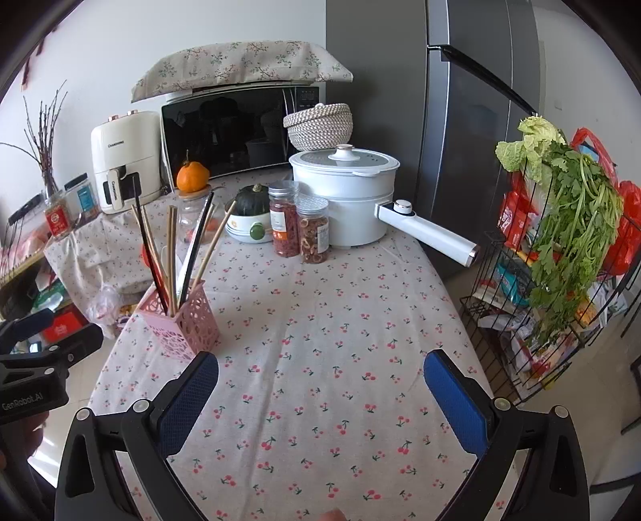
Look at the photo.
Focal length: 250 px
Prompt: What distance separates the spot at pixel (239, 303) from the camera (cm)?
Response: 39.9

Prompt: i need the depth for the spot at pixel (236, 422)
(in cm)
Response: 24.5

Prompt: Tell me how far into the scene the spot at pixel (354, 81) sits, measured from the camera. (in cm)
Response: 64.0

Prompt: How far into the scene is the spot at pixel (356, 216), counting from the camera (cm)?
Response: 46.3

Prompt: I'm trying to tell which is farther from the camera, the spot at pixel (183, 400) or the spot at pixel (452, 321).
Response: spot at pixel (452, 321)

